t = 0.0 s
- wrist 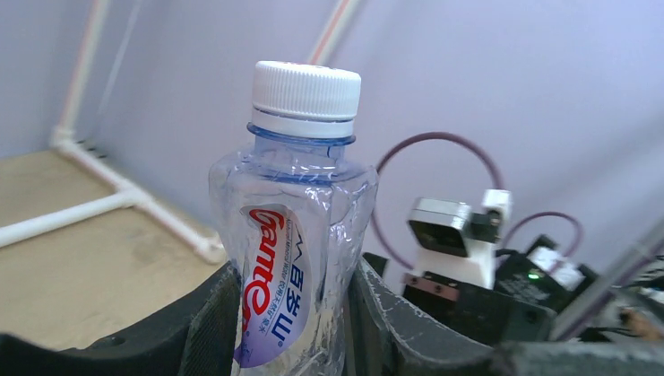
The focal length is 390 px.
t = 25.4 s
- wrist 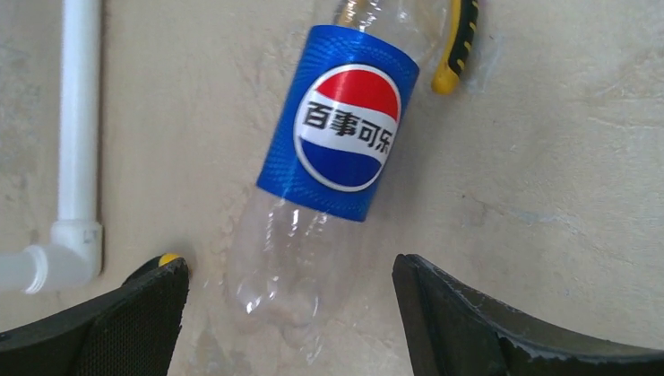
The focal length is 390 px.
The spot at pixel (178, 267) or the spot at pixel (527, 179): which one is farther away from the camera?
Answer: the spot at pixel (527, 179)
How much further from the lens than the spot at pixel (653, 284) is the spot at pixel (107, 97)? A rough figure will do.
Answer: 15 cm
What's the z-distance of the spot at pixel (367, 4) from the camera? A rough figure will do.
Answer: 17 cm
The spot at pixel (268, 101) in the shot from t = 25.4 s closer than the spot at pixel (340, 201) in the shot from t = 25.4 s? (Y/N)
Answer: N
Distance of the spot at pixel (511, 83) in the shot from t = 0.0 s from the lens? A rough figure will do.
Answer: 66 cm
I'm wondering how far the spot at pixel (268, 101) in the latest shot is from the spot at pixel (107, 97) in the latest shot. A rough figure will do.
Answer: 16 cm
